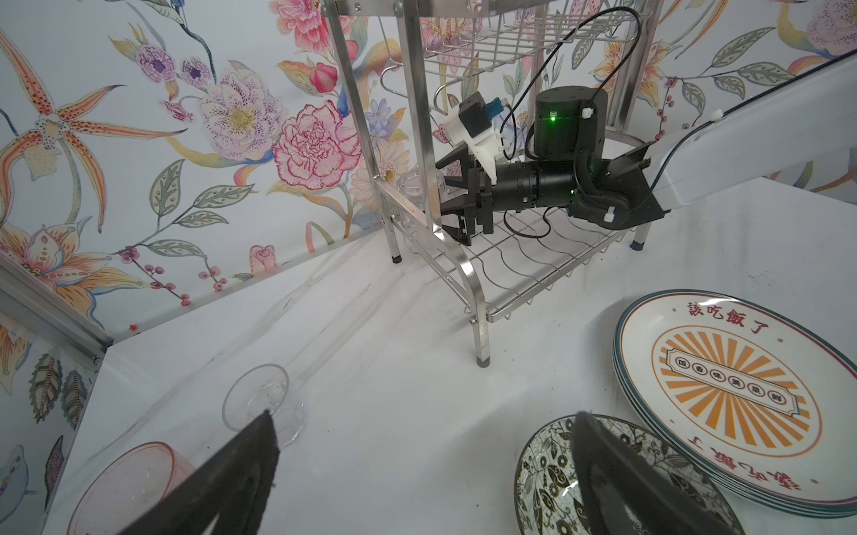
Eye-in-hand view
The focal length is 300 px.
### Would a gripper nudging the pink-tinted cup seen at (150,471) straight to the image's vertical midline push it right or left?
Right

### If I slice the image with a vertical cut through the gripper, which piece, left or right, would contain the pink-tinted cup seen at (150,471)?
Left

